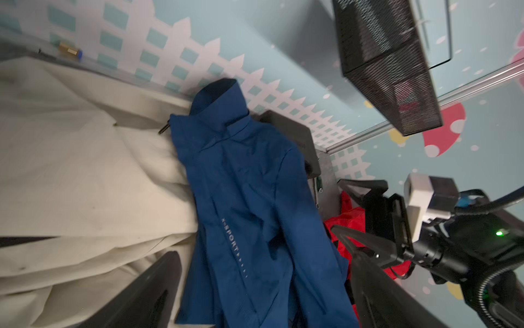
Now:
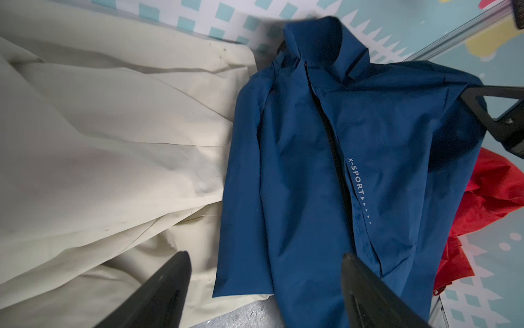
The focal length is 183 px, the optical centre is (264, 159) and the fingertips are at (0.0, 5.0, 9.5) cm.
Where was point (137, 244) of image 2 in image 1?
[151, 254]
